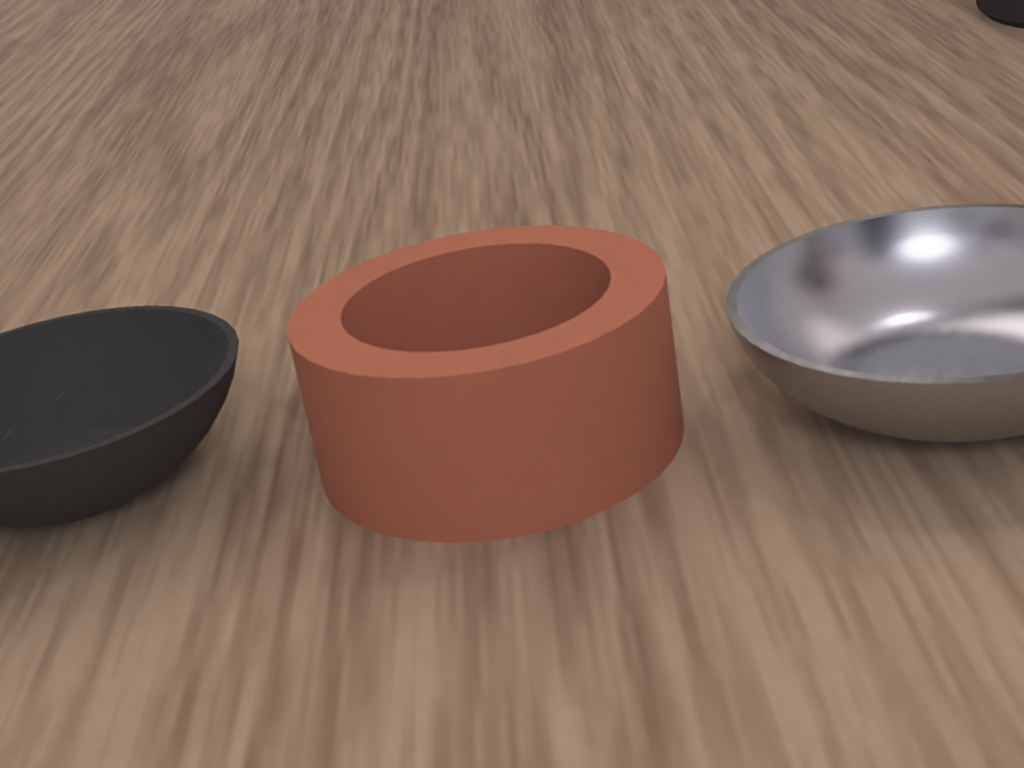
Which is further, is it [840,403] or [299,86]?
[299,86]

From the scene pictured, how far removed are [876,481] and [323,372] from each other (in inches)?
5.73

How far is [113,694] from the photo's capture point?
1.173 ft

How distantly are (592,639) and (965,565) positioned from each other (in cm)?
8.8

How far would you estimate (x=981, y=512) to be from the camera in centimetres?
37.1

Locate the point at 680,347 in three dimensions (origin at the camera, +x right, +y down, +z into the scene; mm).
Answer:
(54, -12, 485)

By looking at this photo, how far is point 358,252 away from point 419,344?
16.2 cm

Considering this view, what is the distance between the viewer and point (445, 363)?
38.2 cm

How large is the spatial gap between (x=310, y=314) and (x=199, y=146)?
16.22 inches

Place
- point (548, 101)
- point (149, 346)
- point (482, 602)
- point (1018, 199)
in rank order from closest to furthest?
point (482, 602) < point (149, 346) < point (1018, 199) < point (548, 101)

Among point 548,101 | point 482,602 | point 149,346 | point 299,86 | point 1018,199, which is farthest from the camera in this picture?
point 299,86

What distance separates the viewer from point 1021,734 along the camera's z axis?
297 mm

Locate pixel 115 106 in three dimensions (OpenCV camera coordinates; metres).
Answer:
(-0.242, -0.170, 0.929)

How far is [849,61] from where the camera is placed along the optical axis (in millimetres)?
764

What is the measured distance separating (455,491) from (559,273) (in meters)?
0.091

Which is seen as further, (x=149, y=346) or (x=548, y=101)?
(x=548, y=101)

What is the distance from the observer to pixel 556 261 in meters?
0.450

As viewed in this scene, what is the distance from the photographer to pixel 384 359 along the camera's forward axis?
39.0 cm

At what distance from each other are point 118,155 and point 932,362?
51.9cm

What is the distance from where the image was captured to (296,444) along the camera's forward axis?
1.521 feet

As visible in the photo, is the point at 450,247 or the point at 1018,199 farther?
the point at 1018,199

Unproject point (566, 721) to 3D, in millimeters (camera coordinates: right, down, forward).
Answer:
(12, 72, 322)

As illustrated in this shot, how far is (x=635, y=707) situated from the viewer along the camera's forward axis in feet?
1.060
